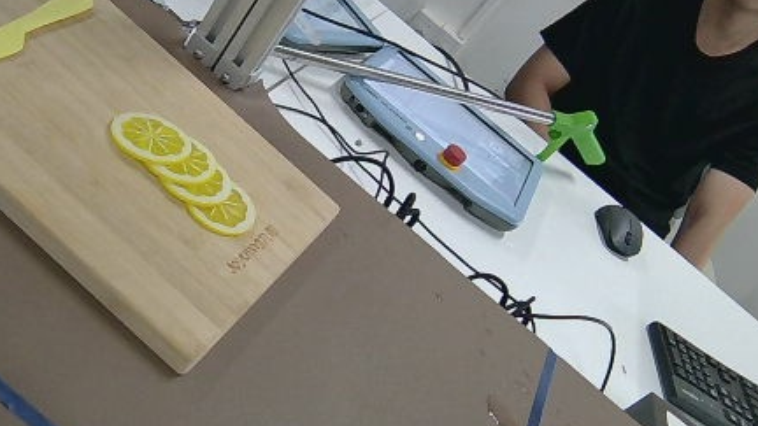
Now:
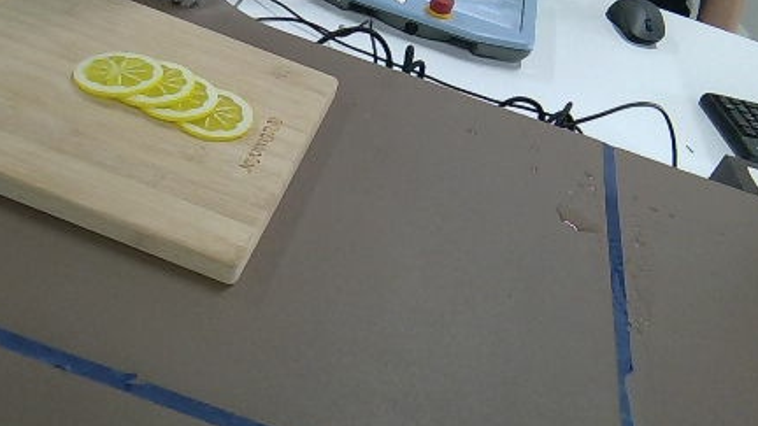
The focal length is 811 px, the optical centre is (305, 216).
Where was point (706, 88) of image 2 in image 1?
[657, 316]
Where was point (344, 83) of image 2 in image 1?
[344, 212]
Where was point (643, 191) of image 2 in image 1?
[567, 407]
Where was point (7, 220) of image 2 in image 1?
[5, 243]
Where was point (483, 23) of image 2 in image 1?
[484, 186]
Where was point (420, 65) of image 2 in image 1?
[415, 214]
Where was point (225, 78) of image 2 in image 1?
[242, 173]
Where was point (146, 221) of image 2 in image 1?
[127, 290]
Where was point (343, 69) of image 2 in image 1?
[347, 198]
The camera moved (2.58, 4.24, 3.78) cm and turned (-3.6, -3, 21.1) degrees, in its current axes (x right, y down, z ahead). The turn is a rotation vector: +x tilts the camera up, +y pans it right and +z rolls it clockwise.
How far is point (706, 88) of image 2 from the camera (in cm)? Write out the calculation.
Same point in image 1: (657, 316)
Lens distortion: small
Without the rotation = (657, 316) rotated by (3.6, 3, -21.1) degrees = (711, 123)
Parallax in y = 123 - 88 = 35 px
Pixels from centre = 123 - 216 = -93 px
Depth = (focal length * move down - pixels from centre * move ahead) / parallax = (811 * 4.24 - (-93) * 3.78) / 35 = (3438.64 - (-351.54)) / 35 = 3790.18 / 35 = 108.3 cm
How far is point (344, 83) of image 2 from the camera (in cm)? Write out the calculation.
Same point in image 1: (344, 212)
Lens distortion: small
Without the rotation = (344, 212) rotated by (3.6, 3, -21.1) degrees = (373, 140)
Parallax in y = 140 - 83 = 57 px
Pixels from centre = 140 - 216 = -76 px
Depth = (focal length * move down - pixels from centre * move ahead) / parallax = (811 * 4.24 - (-76) * 3.78) / 57 = (3438.64 - (-287.28)) / 57 = 3725.92 / 57 = 65.4 cm
